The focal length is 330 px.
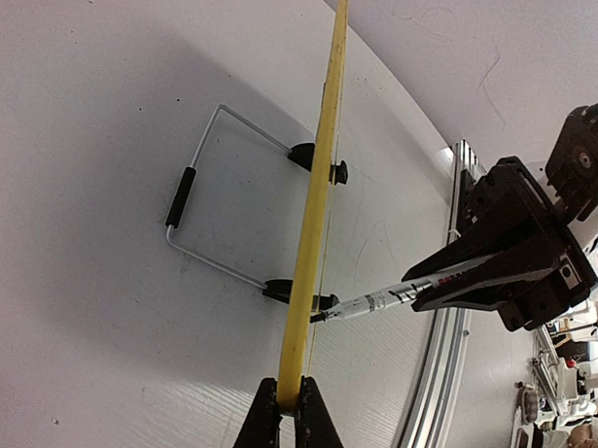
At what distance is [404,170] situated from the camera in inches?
20.58

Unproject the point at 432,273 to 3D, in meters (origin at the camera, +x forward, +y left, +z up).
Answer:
(0.163, -0.070, -0.026)

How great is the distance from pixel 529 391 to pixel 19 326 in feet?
2.963

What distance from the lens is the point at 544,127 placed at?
0.601 m

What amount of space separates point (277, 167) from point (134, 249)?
17.6cm

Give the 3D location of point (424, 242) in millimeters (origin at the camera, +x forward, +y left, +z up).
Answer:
(490, -195, -29)

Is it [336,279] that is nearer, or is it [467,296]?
[467,296]

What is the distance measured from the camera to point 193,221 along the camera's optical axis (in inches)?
10.66

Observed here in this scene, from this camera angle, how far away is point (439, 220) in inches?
21.50

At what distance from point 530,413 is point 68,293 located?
875 millimetres

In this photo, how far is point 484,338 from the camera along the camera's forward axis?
525mm

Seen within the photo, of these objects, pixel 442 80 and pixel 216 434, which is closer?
pixel 216 434

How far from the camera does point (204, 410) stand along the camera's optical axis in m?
0.220

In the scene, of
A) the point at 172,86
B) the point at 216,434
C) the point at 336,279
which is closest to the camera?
the point at 216,434

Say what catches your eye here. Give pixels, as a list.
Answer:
- wire stand (182, 197)

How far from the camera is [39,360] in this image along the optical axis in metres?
0.160

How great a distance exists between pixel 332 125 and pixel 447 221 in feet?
1.743

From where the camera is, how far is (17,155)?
18.8 cm
